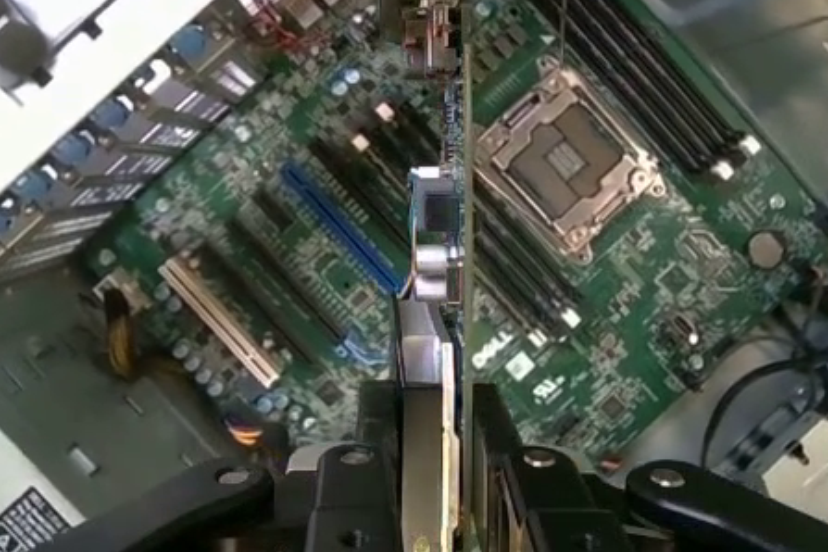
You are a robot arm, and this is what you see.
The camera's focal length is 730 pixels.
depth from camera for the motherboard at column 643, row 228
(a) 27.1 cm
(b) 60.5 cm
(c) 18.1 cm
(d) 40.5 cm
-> (d)
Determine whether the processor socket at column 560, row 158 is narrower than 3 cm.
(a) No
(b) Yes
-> (a)
